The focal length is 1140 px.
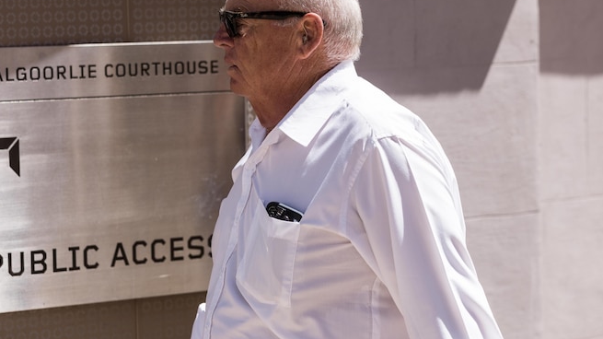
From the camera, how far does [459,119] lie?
4.69 meters

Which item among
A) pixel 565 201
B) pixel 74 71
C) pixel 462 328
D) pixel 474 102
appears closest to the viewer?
pixel 462 328

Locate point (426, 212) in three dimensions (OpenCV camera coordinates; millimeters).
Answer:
(244, 83, 2217)

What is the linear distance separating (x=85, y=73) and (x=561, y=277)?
2.76m

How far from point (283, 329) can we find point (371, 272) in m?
0.23

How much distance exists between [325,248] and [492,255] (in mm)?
2595

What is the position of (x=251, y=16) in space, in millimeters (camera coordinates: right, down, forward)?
(-111, -341, 2536)

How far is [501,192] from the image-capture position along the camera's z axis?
15.7ft

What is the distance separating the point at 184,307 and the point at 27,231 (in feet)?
2.20

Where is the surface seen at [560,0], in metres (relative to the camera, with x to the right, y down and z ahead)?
(1.25, -0.81, 5.47)

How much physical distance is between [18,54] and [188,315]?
1.14 metres

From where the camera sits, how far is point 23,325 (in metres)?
3.99

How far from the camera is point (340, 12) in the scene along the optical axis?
251 centimetres

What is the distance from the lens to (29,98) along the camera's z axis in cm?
388

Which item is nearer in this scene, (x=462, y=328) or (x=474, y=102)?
(x=462, y=328)

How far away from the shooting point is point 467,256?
2.26 meters

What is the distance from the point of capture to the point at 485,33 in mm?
4708

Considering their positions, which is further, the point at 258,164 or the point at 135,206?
the point at 135,206

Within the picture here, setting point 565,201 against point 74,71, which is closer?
point 74,71

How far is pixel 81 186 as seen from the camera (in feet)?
13.1

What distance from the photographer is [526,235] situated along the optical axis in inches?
191

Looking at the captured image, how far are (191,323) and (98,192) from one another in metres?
0.62

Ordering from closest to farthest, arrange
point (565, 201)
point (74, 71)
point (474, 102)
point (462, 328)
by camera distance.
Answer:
1. point (462, 328)
2. point (74, 71)
3. point (474, 102)
4. point (565, 201)
